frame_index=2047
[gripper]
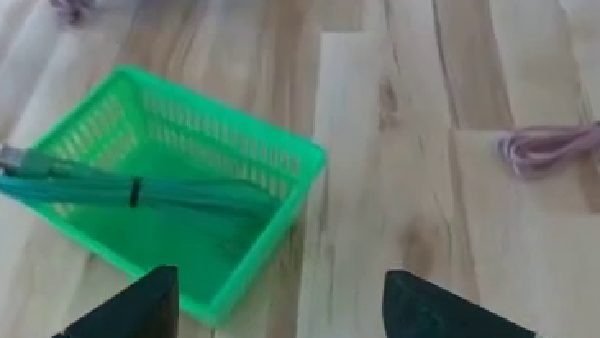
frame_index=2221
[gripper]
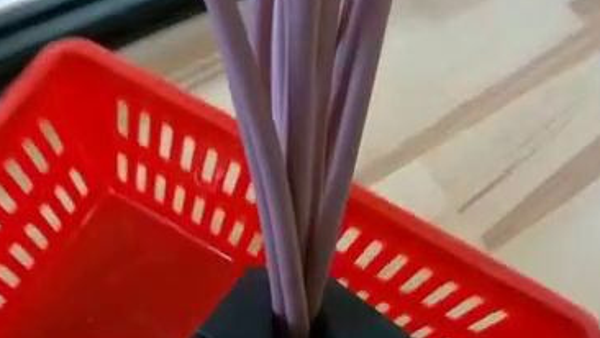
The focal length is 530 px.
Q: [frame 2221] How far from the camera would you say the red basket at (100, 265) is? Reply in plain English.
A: I'd estimate 159 millimetres.
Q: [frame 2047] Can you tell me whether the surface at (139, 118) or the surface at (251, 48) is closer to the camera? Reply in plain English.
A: The surface at (139, 118) is nearer.
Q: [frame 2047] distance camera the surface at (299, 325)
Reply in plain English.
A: I'd estimate 287 millimetres.
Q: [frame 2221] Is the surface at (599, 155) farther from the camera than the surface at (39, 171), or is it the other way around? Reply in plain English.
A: Looks like the surface at (599, 155).
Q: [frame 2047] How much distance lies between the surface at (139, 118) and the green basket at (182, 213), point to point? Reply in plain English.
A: Best guess: 91 millimetres.
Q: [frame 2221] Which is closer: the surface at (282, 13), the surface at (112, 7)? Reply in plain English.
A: The surface at (282, 13) is closer.
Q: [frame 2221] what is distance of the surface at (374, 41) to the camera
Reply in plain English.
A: Maybe 81 millimetres.
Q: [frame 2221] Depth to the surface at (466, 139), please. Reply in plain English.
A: It's 218 millimetres away.
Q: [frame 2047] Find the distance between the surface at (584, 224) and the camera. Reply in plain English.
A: The surface at (584, 224) sits about 327 millimetres away.
